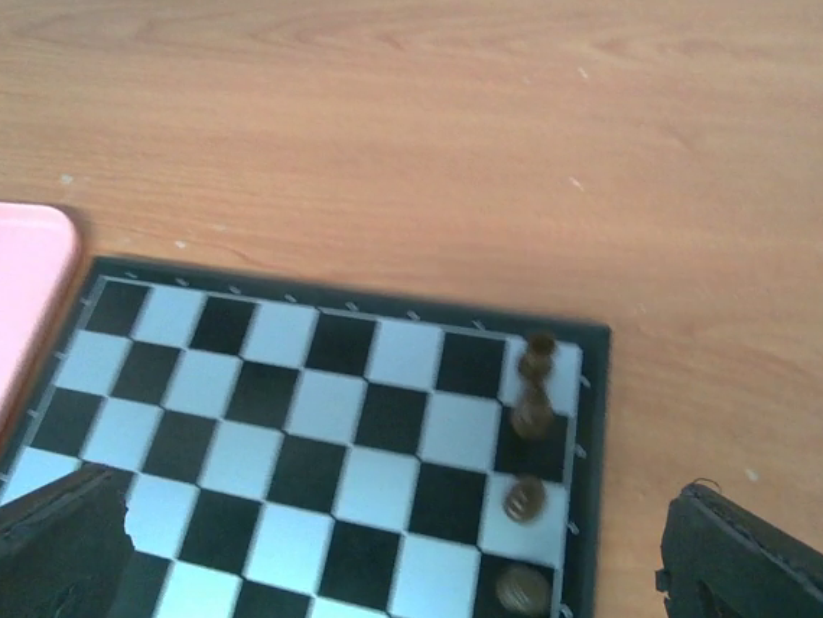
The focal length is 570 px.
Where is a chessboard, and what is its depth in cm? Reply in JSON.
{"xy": [341, 493], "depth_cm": 24.9}
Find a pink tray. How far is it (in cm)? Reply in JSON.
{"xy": [2, 257], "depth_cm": 34.4}
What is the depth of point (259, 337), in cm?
28.7
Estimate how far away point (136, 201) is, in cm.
35.5
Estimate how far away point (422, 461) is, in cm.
25.0
